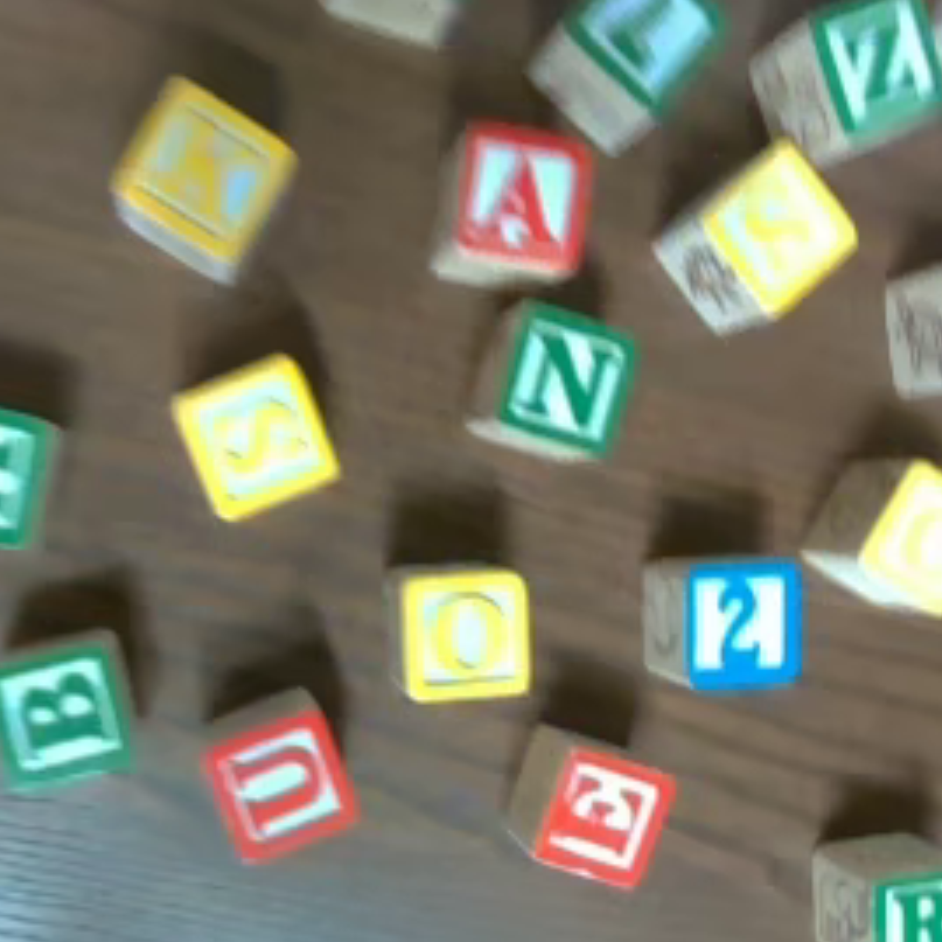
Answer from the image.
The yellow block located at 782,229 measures 29mm across.
